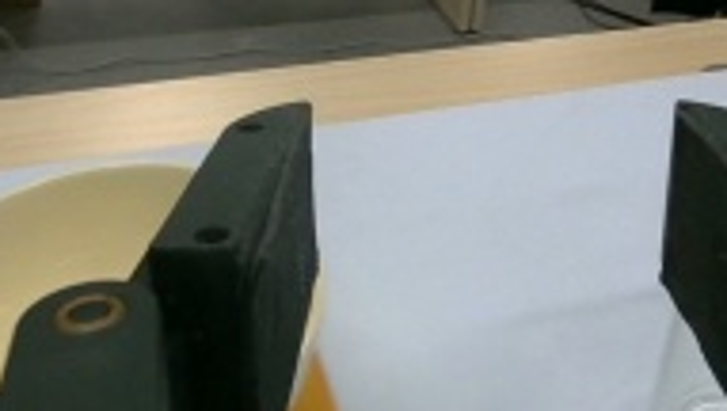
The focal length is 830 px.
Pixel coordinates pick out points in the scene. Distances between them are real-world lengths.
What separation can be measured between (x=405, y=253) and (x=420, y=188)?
4.6 centimetres

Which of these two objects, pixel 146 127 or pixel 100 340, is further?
pixel 146 127

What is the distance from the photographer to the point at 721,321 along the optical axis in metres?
0.087

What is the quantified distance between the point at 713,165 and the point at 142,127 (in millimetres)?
410

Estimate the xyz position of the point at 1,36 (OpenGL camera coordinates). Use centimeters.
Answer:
(-78.6, 37.2, -182.4)

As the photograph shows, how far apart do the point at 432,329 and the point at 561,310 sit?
55mm

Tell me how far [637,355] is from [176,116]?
0.282 m

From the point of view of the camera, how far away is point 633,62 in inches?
21.07

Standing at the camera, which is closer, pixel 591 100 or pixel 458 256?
pixel 458 256

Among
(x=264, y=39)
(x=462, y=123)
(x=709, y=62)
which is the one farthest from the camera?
(x=264, y=39)

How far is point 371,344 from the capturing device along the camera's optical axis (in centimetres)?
32.4

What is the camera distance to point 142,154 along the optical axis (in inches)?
16.29

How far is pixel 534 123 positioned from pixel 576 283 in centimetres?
12.1

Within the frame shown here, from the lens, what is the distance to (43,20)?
1.902m

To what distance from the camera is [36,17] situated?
1.911 meters

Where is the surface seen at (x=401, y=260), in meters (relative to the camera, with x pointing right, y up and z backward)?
(0.017, -0.023, -0.359)

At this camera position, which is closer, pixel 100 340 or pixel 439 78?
pixel 100 340

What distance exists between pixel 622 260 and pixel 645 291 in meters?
0.019

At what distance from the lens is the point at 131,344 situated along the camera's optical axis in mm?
67

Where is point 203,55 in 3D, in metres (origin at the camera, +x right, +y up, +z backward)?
(-0.346, 0.330, -1.806)

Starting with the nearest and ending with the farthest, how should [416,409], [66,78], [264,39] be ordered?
1. [416,409]
2. [66,78]
3. [264,39]

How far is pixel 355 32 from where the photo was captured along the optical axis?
6.289 ft

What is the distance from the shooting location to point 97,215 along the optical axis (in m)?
0.293
